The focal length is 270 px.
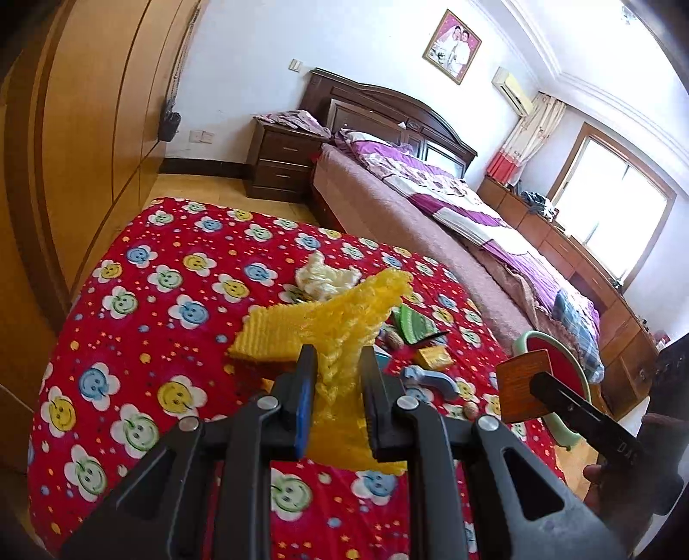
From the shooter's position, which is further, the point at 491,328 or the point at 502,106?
the point at 502,106

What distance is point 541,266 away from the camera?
1.378 meters

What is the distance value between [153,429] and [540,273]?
64.61 inches

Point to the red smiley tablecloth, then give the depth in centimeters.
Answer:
(142, 301), 19.8 centimeters

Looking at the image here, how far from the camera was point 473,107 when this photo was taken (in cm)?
209.9

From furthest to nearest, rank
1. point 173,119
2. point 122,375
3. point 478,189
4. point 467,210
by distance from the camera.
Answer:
point 478,189 → point 467,210 → point 173,119 → point 122,375

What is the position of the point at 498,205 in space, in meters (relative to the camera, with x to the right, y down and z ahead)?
(1.988, -1.002, 2.820)

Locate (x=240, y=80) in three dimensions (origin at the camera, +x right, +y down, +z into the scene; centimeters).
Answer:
(-67.2, -136.1, 127.6)

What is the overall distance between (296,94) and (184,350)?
194.8 centimetres

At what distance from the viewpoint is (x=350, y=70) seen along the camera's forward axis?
1507 millimetres

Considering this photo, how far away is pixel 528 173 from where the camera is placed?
2.654 metres

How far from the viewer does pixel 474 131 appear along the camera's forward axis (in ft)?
7.683

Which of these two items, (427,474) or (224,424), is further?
(224,424)

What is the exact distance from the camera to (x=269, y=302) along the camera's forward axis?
267 millimetres

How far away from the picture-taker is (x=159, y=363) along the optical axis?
0.549 ft

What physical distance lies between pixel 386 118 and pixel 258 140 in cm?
111.3

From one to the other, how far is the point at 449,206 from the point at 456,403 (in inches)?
52.64

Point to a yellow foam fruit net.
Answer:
[344, 318]

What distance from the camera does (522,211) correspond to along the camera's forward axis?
8.392ft
